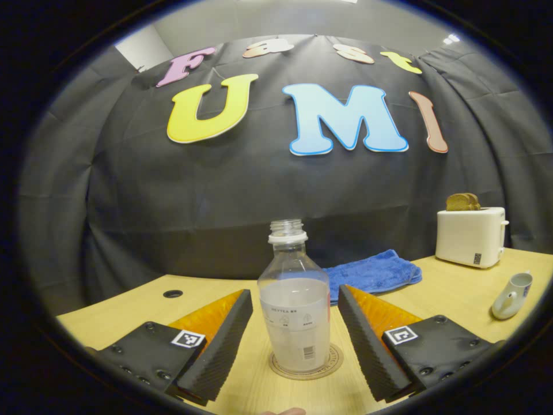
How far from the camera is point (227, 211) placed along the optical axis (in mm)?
508

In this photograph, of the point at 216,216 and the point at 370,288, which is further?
the point at 216,216

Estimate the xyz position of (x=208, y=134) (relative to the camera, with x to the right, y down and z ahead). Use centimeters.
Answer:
(-22.4, -26.8, 52.4)

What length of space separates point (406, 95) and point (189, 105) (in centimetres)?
86.0

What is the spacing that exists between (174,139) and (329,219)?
1.947 ft

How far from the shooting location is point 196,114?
538 millimetres

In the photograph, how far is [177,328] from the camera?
75 mm

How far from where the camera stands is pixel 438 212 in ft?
1.35

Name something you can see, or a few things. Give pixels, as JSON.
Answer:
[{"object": "water bottle", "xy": [294, 314]}]

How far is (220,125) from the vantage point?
52.1 cm

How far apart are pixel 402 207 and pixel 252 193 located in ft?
1.47

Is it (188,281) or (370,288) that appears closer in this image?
(370,288)

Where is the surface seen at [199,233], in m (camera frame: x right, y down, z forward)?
(-0.236, 0.089, 0.523)

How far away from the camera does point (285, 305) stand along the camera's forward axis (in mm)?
132

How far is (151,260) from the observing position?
554mm

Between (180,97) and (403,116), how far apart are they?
874mm

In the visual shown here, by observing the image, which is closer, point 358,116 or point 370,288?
point 370,288

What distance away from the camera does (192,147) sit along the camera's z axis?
1.732ft
